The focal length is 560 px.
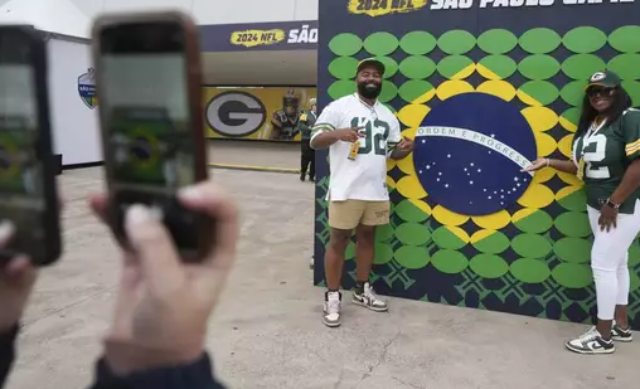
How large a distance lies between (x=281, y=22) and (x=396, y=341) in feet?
39.5

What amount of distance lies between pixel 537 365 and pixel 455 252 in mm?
1121

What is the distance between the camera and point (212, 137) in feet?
63.0

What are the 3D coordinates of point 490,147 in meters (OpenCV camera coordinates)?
(1.21, -0.33, 4.02)

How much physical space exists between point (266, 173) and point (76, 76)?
14.8ft

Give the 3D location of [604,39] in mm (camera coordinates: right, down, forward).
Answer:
(1847, -1011, 3696)

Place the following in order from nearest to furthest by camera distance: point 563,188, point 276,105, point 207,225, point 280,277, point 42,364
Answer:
1. point 207,225
2. point 42,364
3. point 563,188
4. point 280,277
5. point 276,105

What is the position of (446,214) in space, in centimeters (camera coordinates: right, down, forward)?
(93, 15, 418)

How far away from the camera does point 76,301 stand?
13.0ft

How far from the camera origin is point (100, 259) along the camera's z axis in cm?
503

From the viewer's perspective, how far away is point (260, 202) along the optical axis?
8404mm

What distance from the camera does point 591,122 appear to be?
3592 millimetres

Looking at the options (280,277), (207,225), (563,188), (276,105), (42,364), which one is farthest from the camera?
(276,105)

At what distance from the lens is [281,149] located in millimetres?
17611

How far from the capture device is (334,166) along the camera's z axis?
395cm

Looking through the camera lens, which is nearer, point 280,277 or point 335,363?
point 335,363

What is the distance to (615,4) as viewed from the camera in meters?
3.66

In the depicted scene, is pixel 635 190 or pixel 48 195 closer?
pixel 48 195

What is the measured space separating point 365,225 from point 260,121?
48.7 feet

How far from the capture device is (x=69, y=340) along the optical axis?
3.30m

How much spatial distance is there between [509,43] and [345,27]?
120cm

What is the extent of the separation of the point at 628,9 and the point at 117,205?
152 inches
